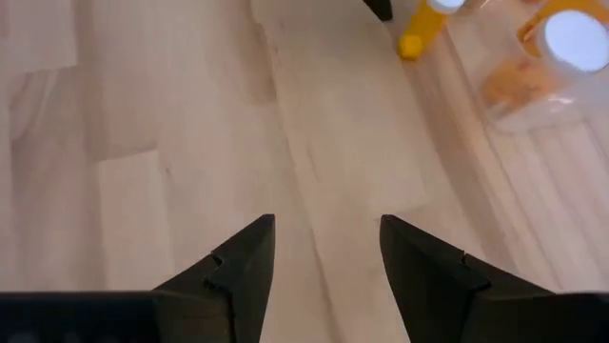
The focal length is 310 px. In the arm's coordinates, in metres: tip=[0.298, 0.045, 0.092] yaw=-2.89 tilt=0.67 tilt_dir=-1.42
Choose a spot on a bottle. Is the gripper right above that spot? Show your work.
Bottle: at (415, 33)
Spot straight below the gripper: (305, 246)
Error right in the picture ≈ 0.083 m
Error up in the picture ≈ 0.162 m
Picture right, in the arm's axes = (cos(yaw), sin(yaw)) = (cos(-2.89), sin(-2.89)) = (-0.969, -0.249)
Picture up, in the arm's axes = (-sin(yaw), cos(yaw)) = (0.249, -0.969)
Move = error right × picture right + error up × picture up = 0.083 × (-0.969, -0.249) + 0.162 × (0.249, -0.969) = (-0.040, -0.178) m
Target = tip + move = (0.298, 0.045) + (-0.040, -0.178) = (0.258, -0.133) m
Distance to move = √((-0.040)² + (-0.178)²) = 0.182 m
Lined up (within 0.02 m)? 0.182 ≥ 0.02, so no
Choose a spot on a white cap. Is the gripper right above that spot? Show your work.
White cap: at (574, 34)
Spot straight below the gripper: (305, 246)
Error right in the picture ≈ 0.168 m
Error up in the picture ≈ 0.131 m
Picture right, in the arm's axes = (cos(yaw), sin(yaw)) = (cos(-2.89), sin(-2.89)) = (-0.969, -0.249)
Picture up, in the arm's axes = (-sin(yaw), cos(yaw)) = (0.249, -0.969)
Move = error right × picture right + error up × picture up = 0.168 × (-0.969, -0.249) + 0.131 × (0.249, -0.969) = (-0.130, -0.169) m
Target = tip + move = (0.298, 0.045) + (-0.130, -0.169) = (0.168, -0.124) m
Distance to move = √((-0.130)² + (-0.169)²) = 0.213 m
Lined up (within 0.02 m)? 0.213 ≥ 0.02, so no
